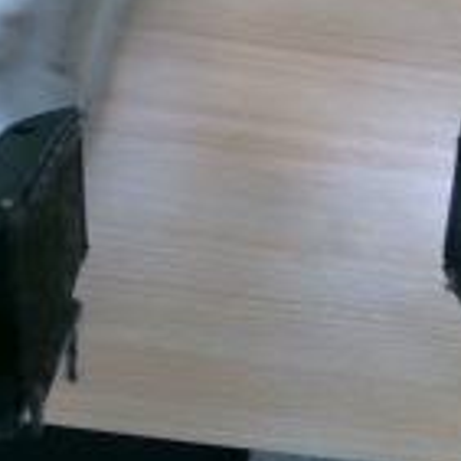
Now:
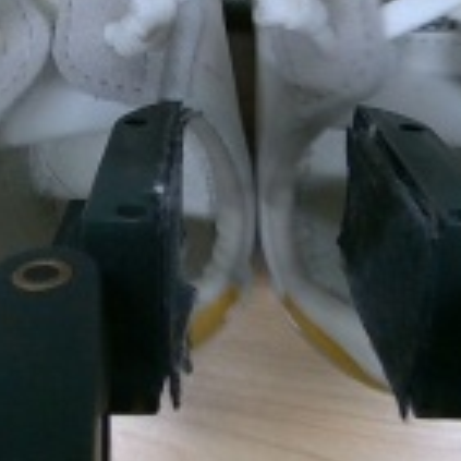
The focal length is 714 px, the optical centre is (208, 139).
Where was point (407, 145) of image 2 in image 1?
on the gripper
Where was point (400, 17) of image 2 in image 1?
moved
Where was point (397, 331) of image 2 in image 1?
on the gripper
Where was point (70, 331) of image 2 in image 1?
on the gripper
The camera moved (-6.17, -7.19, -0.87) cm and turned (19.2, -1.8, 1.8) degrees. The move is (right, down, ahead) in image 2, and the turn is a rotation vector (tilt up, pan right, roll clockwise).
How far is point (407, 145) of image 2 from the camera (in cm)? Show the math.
Same point in image 1: it moves with the camera, so can't triangulate
Depth by eye ~ 9.2 cm
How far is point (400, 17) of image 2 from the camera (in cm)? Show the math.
Same point in image 1: it moved, so can't triangulate
Depth by eye ~ 11.6 cm
